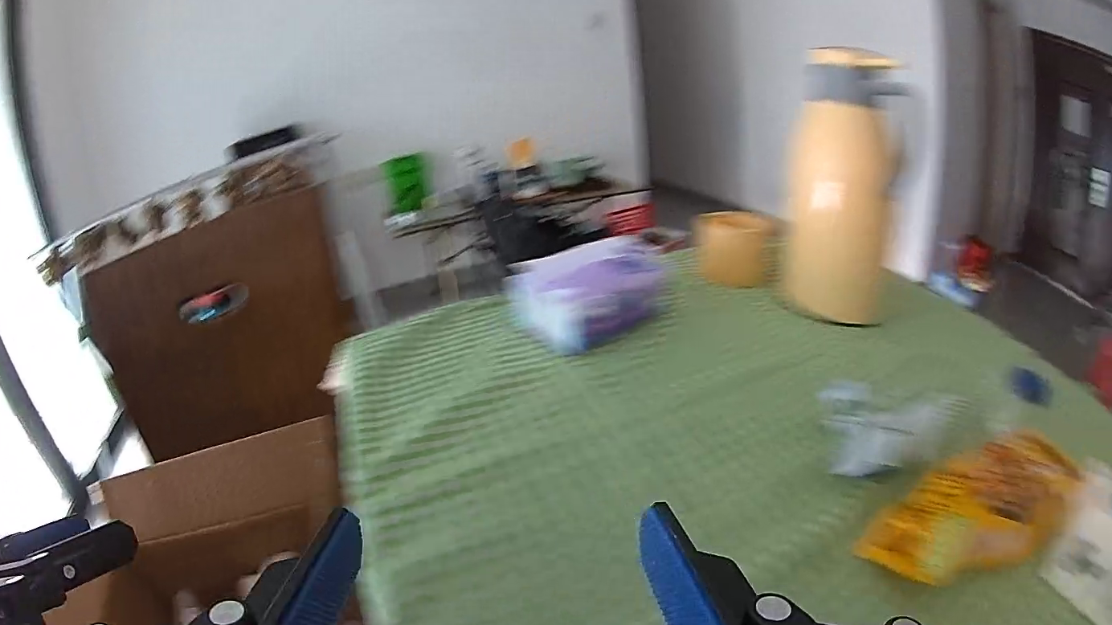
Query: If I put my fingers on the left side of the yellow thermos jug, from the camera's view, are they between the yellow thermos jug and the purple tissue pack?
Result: yes
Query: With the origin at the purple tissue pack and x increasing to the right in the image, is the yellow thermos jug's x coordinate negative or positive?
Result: positive
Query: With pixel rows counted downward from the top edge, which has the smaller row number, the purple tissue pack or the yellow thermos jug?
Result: the yellow thermos jug
